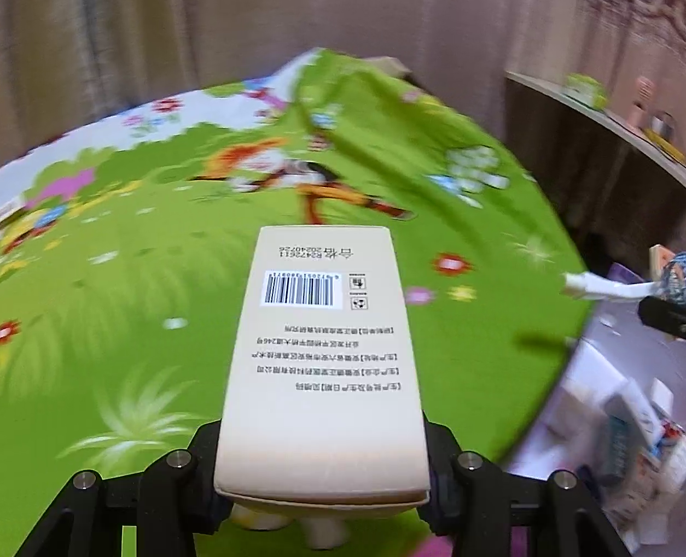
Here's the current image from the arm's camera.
Q1. What depth would a depth sensor at the camera report for pixel (245, 485), in m? Number only.
A1. 0.063

Q2. Does pixel (504, 375) fall at a range of less than 0.4 m from the camera?
A2. Yes

Q3. Which is closer to the camera if you compare pixel (523, 185) and pixel (541, 328)?
A3. pixel (541, 328)

Q4. Measured from the camera, is pixel (371, 381) farther than pixel (185, 443)?
A4. No

